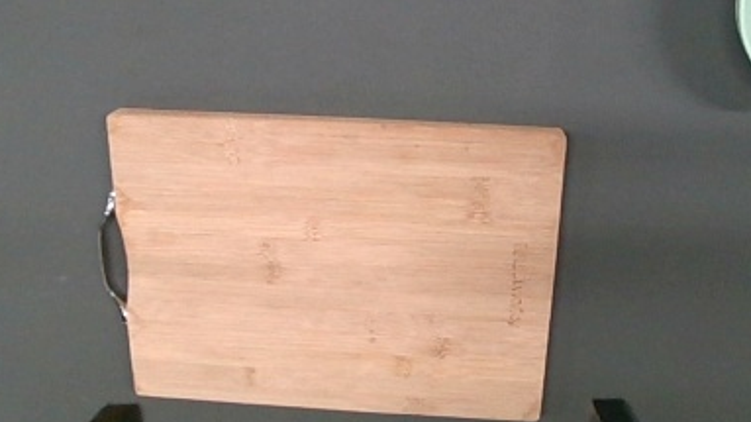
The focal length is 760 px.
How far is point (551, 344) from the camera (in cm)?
59.5
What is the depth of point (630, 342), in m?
0.59
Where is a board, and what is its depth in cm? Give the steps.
Position in the image: (336, 263)
Endpoints: (125, 254), (554, 275)
Span in pixels = sqrt((554 - 125)**2 + (275 - 254)**2) = 430 px
Real span ~ 32.7 cm
Distance from the camera = focal length * real span / span in pixels = 760 * 32.7 / 430 = 57.8 cm
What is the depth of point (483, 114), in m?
0.54
